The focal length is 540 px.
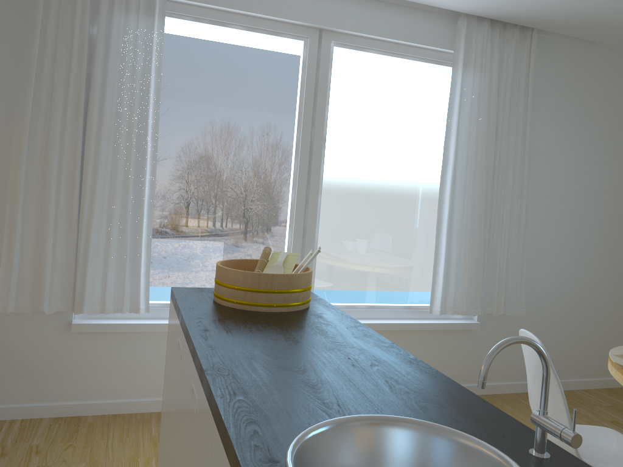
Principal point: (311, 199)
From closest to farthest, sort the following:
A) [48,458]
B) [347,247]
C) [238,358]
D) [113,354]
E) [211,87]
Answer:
[238,358], [48,458], [113,354], [211,87], [347,247]

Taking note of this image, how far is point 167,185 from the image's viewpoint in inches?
130

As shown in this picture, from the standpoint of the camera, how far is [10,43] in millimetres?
2910

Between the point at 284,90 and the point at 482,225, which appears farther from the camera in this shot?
the point at 482,225

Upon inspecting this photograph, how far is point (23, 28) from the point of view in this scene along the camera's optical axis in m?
2.93

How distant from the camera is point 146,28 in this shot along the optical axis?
3.11 m

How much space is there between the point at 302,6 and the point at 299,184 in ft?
3.73

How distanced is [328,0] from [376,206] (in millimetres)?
1404

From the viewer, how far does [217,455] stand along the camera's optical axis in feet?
3.39

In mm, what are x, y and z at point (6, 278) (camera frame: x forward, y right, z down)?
(2877, -1627, 420)

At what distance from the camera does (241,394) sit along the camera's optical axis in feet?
3.74

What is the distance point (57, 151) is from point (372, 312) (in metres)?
2.24

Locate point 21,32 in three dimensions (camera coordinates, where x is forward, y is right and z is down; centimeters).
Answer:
(293, -158, -91)

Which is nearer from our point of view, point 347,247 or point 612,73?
point 347,247

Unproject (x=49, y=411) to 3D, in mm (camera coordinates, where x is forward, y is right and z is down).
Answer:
(3036, -1477, 1198)

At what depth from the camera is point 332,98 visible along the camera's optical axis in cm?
362

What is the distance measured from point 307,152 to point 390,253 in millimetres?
944

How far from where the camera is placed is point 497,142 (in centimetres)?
386

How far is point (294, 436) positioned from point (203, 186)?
254cm

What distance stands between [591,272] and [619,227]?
0.45 m

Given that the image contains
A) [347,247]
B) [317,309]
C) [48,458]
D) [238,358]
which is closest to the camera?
[238,358]

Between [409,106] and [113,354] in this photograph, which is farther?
[409,106]

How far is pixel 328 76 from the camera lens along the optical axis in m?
3.56
